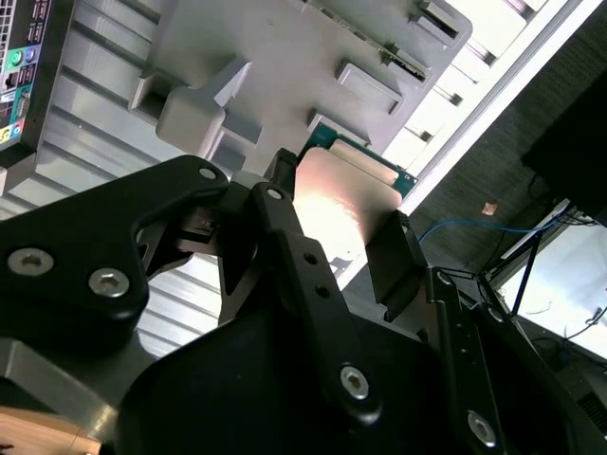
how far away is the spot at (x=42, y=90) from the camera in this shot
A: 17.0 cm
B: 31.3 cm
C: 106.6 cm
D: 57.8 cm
B
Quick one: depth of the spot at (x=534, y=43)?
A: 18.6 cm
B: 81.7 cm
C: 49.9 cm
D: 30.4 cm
D
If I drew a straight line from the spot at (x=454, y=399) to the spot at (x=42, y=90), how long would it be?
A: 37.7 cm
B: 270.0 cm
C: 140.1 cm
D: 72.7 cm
A
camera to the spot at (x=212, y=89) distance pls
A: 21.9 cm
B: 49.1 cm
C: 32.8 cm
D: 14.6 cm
A
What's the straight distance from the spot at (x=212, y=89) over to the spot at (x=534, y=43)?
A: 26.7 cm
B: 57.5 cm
A
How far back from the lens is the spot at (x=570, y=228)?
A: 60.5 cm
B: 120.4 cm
B
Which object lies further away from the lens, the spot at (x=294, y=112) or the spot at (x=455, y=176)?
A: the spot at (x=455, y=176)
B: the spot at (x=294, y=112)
A
